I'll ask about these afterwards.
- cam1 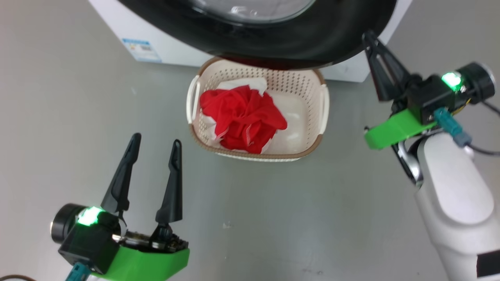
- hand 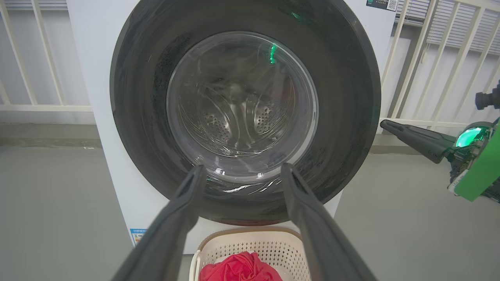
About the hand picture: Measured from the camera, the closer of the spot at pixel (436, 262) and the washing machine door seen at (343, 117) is the washing machine door seen at (343, 117).
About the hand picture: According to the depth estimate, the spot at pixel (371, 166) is 125.5 cm from the camera.
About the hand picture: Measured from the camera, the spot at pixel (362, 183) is 106.2 cm away.
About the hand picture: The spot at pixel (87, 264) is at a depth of 56.4 cm.
